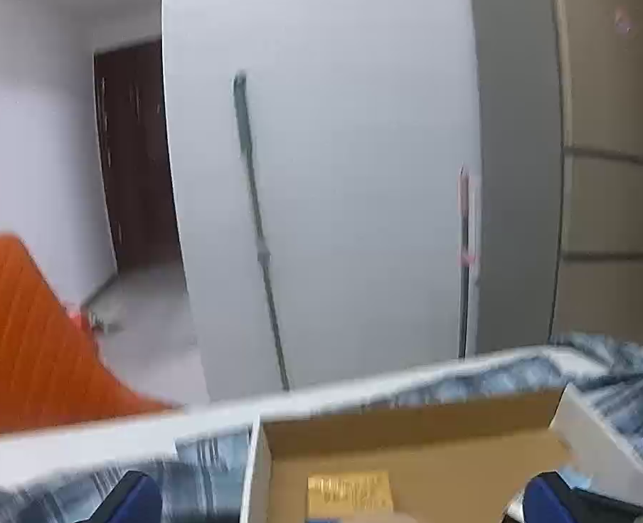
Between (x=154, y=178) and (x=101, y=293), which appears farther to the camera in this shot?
(x=154, y=178)

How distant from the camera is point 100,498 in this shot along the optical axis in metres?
0.19

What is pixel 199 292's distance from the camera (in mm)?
1336

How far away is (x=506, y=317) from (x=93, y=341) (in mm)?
2125

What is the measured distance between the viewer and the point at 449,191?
4.442 ft

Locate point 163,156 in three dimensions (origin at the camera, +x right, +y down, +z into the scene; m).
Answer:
(-1.405, -0.981, 3.686)

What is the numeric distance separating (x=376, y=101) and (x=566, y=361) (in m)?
1.04

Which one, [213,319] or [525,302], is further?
[213,319]

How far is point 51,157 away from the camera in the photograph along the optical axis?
2.69m

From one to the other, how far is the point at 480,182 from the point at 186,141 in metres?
0.92

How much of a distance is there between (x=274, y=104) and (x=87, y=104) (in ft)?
9.92

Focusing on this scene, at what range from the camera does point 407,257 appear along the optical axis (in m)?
1.39

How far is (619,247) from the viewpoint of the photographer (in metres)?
0.92

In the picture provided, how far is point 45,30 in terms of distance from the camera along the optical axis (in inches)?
96.26

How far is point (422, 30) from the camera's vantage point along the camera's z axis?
122.0cm

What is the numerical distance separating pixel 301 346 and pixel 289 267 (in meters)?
0.27

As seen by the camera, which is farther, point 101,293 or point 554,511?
point 101,293

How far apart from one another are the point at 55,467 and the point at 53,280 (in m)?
2.81

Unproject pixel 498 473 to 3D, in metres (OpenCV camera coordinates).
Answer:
(0.125, 0.144, 0.261)

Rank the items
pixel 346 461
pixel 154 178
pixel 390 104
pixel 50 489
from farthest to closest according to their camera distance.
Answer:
pixel 154 178 → pixel 390 104 → pixel 346 461 → pixel 50 489

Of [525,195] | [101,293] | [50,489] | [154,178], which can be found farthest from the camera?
[154,178]

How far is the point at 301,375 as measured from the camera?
1.44 m

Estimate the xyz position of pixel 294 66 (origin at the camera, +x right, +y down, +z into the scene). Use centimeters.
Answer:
(-8.3, -58.8, 121.6)
